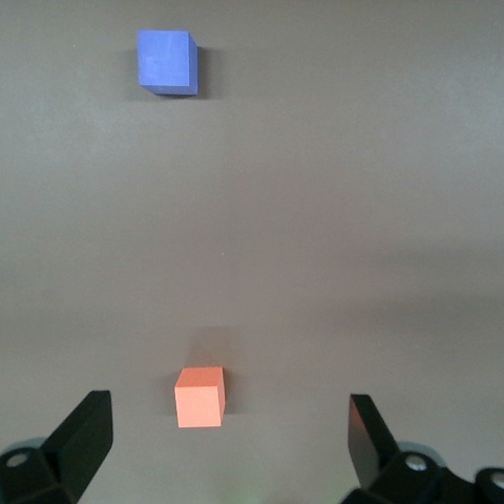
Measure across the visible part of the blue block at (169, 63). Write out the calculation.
Physical size: about 6.9 cm
Endpoints: (138, 63), (196, 63)
Size in pixels = 196 - 138 = 58 px
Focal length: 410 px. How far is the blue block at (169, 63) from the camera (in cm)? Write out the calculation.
Depth = focal length * physical size / size in pixels = 410 * 6.9 / 58 = 48.8 cm
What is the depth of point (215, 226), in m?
0.57
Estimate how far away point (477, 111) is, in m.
0.53
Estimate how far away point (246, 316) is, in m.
0.60
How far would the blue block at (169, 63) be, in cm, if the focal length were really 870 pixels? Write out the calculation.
Depth = focal length * physical size / size in pixels = 870 * 6.9 / 58 = 103.5 cm
